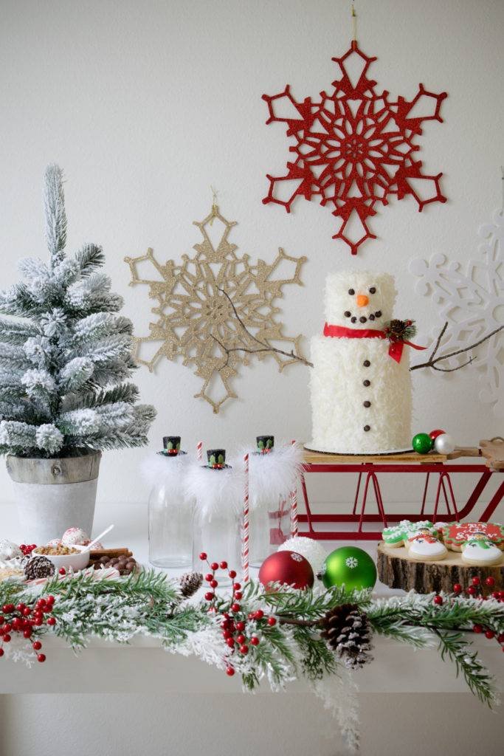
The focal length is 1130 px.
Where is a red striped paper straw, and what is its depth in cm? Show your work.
Location: (245, 523)
Opposite edges: (245, 582), (246, 453)
Apparent span = √((246 - 245)² + (582 - 453)²) = 129 px
True span ≈ 18.0 cm
Distance from the camera = focal length · true span / apparent span = 1130 · 18.0 / 129 = 157.7 cm
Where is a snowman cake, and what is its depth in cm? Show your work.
Location: (358, 370)
Opposite edges: (356, 271), (362, 452)
Apparent span = √((362 - 356)² + (452 - 271)²) = 181 px
True span ≈ 29.9 cm
Distance from the camera = focal length · true span / apparent span = 1130 · 29.9 / 181 = 186.7 cm
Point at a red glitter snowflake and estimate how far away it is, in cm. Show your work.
Location: (356, 148)
Opposite edges: (353, 42), (356, 252)
Apparent span = √((356 - 353)² + (252 - 42)²) = 210 px
True span ≈ 41.5 cm
Distance from the camera = focal length · true span / apparent span = 1130 · 41.5 / 210 = 223.3 cm
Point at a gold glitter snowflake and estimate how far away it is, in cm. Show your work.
Location: (217, 310)
Opposite edges: (194, 222), (235, 398)
Apparent span = √((235 - 194)² + (398 - 222)²) = 181 px
True span ≈ 35.7 cm
Distance from the camera = focal length · true span / apparent span = 1130 · 35.7 / 181 = 222.9 cm
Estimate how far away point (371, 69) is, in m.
2.229
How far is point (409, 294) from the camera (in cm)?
224.0
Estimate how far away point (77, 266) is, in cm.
176.8
